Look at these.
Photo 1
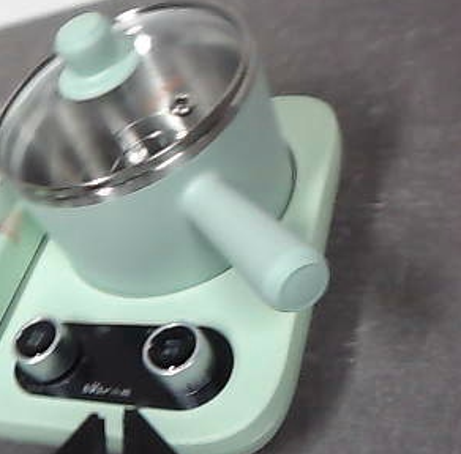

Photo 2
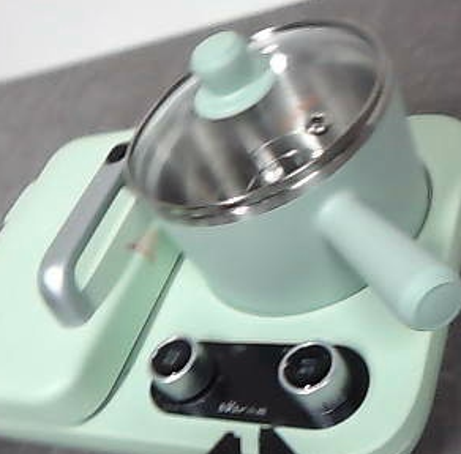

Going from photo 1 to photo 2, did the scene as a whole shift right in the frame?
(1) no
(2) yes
2
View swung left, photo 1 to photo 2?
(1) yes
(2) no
1
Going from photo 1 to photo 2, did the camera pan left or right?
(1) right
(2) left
2
